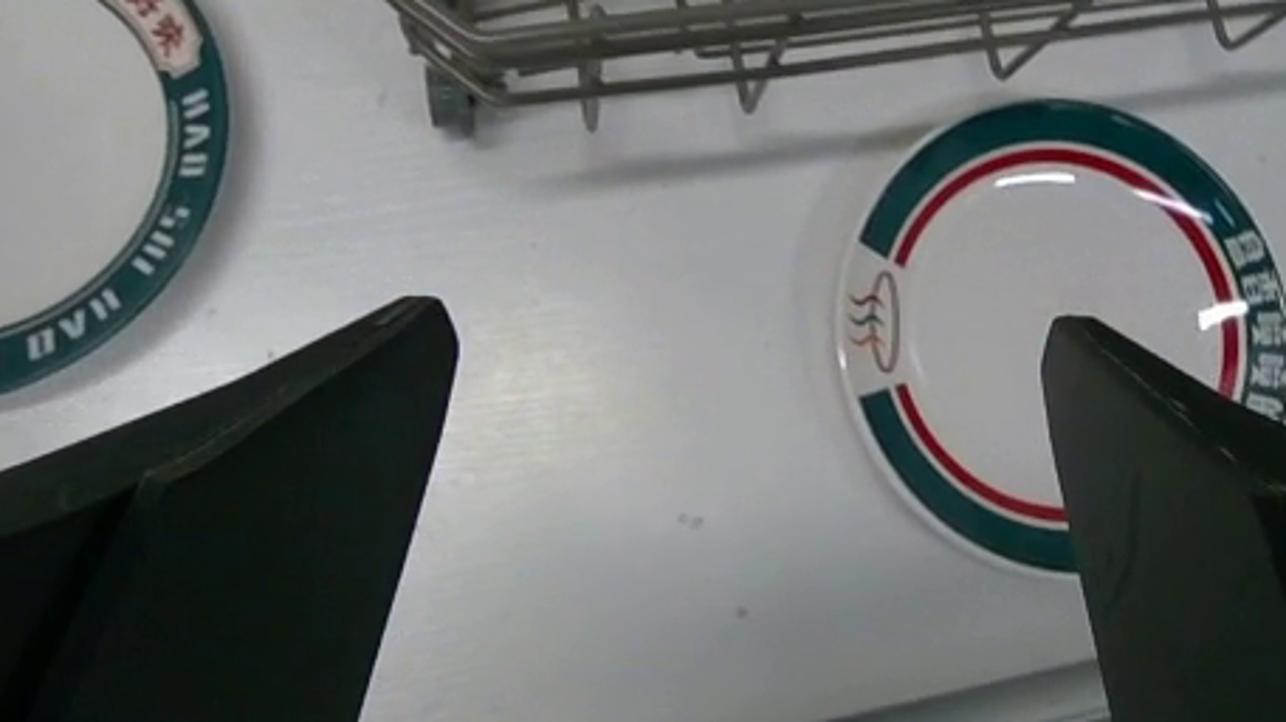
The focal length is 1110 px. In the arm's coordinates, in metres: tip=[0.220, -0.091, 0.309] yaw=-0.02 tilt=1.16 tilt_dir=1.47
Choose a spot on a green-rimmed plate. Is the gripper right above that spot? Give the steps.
Green-rimmed plate: at (12, 153)
Where the gripper would land: (636, 446)
Error right in the picture ≈ -0.242 m
Error up in the picture ≈ 0.105 m
Picture right, in the arm's axes = (cos(yaw), sin(yaw)) = (cos(-0.02), sin(-0.02)) = (1.000, -0.020)
Picture up, in the arm's axes = (-sin(yaw), cos(yaw)) = (0.020, 1.000)
Move = error right × picture right + error up × picture up = -0.242 × (1.000, -0.020) + 0.105 × (0.020, 1.000) = (-0.240, 0.110) m
New position = tip + move = (0.220, -0.091) + (-0.240, 0.110) = (-0.020, 0.019) m
Distance to move = √((-0.240)² + 0.110²) = 0.264 m
Lined up (within 0.02 m)? 0.264 ≥ 0.02, so no
